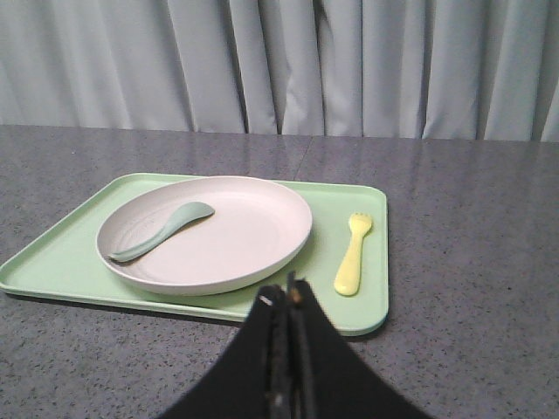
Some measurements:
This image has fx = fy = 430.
Question: In the actual world, the surface at (410, 24) is how far from the surface at (86, 226) in centimeters? Use a full sentence.
Answer: distance from the surface at (410, 24) to the surface at (86, 226) is roughly 56.7 cm

Question: Which is closer: the surface at (148, 378), the surface at (147, 240)? Use a full sentence.
Answer: Of the surface at (147, 240) and the surface at (148, 378), the one nearer the lens is the surface at (148, 378).

Question: What's the camera's distance to the surface at (300, 99) in centimeters? Use a full sentence.
Answer: The camera is separated from the surface at (300, 99) by 79.3 cm.

Question: Work out how far the surface at (86, 226) is from the camera's viewpoint. Use centimeters. Use a full sentence.
Answer: The surface at (86, 226) appears at a camera distance of 52.6 cm.

Question: The surface at (410, 24) is how far from the camera in centimeters? Use a full sentence.
Answer: From the viewpoint of this photo, the surface at (410, 24) is 68.9 cm away.

Question: Estimate how far from the lens the surface at (545, 119) is. Use centimeters. Use a full sentence.
Answer: In this image, the depth of the surface at (545, 119) is roughly 71.1 cm.

Question: Distance of the surface at (432, 49) from the lens in centimeters? Use a full sentence.
Answer: The surface at (432, 49) lies at roughly 69.4 cm from the camera.

